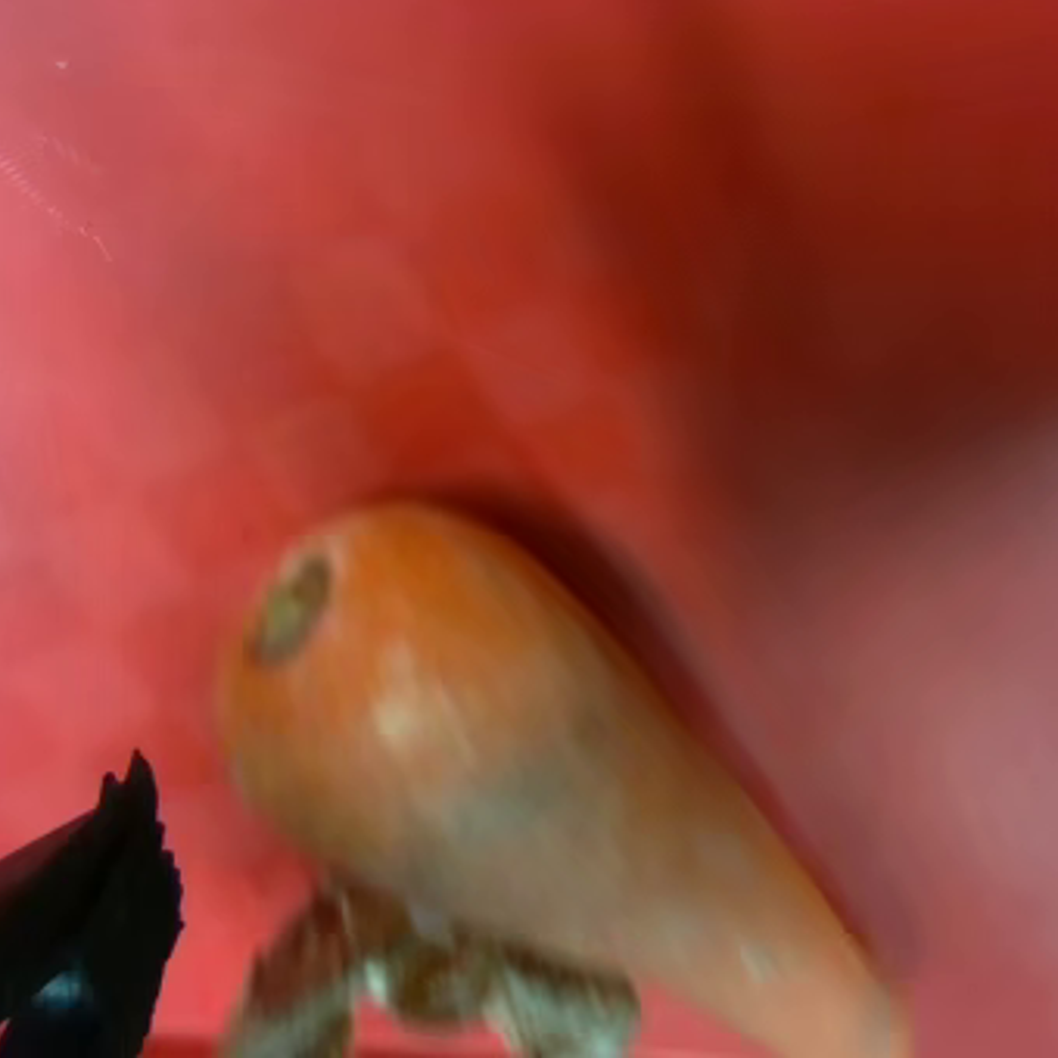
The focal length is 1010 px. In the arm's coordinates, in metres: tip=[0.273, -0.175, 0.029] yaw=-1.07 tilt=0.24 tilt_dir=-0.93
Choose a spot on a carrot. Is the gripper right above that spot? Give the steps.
Carrot: pixel (465, 751)
Going straight down, the gripper lands at: (603, 763)
Error right in the picture ≈ -0.015 m
Error up in the picture ≈ 0.007 m
Picture right, in the arm's axes = (cos(yaw), sin(yaw)) = (cos(-1.07), sin(-1.07)) = (0.480, -0.877)
Picture up, in the arm's axes = (-sin(yaw), cos(yaw)) = (0.877, 0.480)
Move = error right × picture right + error up × picture up = -0.015 × (0.480, -0.877) + 0.007 × (0.877, 0.480) = (-0.001, 0.017) m
Target = tip + move = (0.273, -0.175) + (-0.001, 0.017) = (0.272, -0.158) m
Length of the move = √((-0.001)² + 0.017²) = 0.017 m
Lined up (within 0.02 m)? 0.017 < 0.02, so yes
